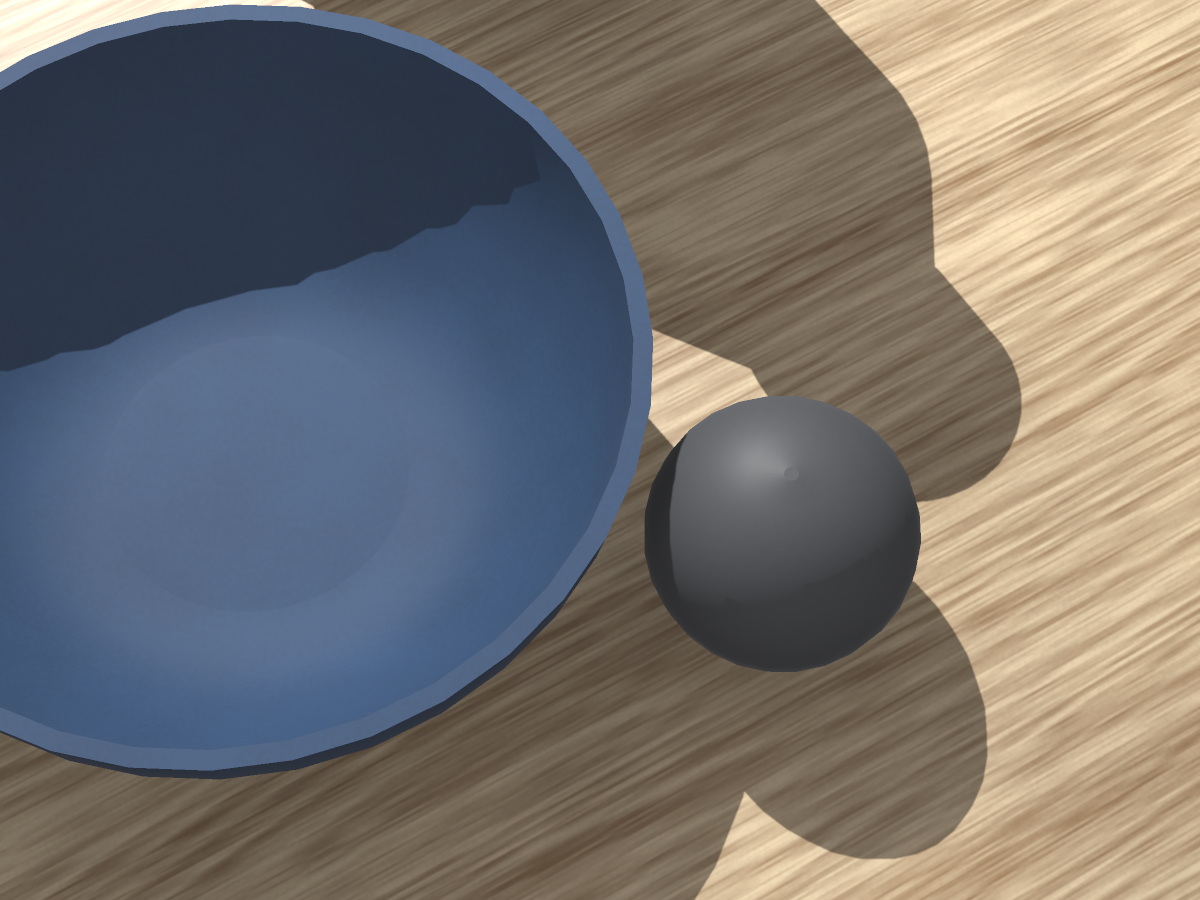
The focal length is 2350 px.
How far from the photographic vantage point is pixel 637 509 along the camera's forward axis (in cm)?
39.0

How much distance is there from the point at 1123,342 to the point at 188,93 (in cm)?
16.4

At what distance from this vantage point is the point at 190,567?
1.250ft

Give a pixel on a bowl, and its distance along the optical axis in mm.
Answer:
(292, 387), 395 mm

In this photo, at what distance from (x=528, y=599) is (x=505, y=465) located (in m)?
0.03

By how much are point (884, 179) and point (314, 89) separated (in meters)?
0.10

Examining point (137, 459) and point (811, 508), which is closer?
point (811, 508)

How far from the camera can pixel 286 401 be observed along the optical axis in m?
0.39

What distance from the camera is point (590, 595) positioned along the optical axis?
1.257 ft

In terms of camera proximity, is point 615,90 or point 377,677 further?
point 615,90

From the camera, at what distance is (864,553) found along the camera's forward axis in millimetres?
346

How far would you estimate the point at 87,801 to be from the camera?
368 mm

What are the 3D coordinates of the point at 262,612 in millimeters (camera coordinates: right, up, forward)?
(-54, -26, 377)

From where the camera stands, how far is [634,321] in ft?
1.17

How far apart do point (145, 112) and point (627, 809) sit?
14.0cm

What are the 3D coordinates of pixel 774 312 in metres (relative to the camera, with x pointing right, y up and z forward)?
(0.030, 0.024, 0.406)

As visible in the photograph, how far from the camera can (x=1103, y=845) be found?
0.36m

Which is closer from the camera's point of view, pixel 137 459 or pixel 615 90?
pixel 137 459
